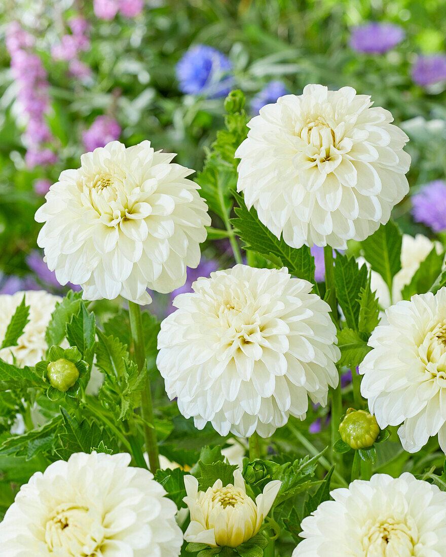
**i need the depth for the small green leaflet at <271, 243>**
Estimated at 0.509 metres.

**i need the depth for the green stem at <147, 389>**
Estimated at 0.516 metres.

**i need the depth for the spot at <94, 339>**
Estimated at 0.490 metres.

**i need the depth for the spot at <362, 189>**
Estimated at 0.457 metres.

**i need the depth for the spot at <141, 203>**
Estimated at 0.466 metres.

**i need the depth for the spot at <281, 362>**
Estimated at 0.441 metres.

